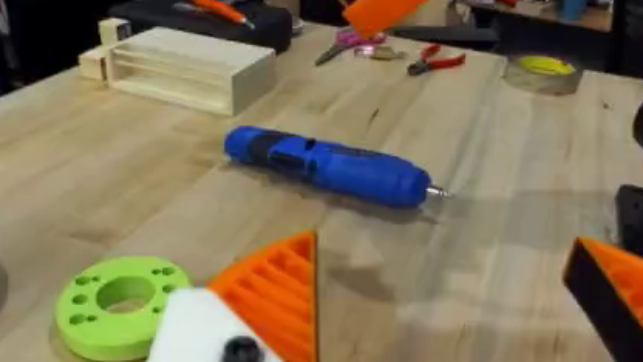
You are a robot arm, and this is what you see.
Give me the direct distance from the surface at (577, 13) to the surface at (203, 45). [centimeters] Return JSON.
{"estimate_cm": 194.4}
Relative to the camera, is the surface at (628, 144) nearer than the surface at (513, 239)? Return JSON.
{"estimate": false}
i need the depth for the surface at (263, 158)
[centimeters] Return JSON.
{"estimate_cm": 54.8}
